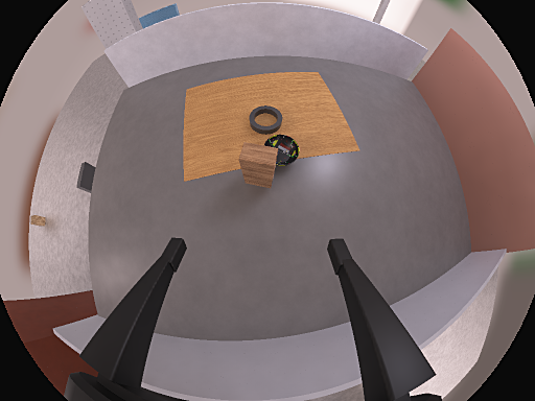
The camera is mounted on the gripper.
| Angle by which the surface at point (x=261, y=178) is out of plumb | 0 deg |
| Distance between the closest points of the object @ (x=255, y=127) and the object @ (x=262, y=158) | 129 millimeters |
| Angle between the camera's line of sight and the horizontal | 77 deg |
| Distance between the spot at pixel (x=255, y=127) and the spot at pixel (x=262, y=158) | 216 millimeters |
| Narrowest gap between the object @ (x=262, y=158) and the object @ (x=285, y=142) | 17 millimeters |
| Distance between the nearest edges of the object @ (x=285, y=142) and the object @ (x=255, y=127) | 32 millimeters |
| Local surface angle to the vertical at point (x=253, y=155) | 89 deg |
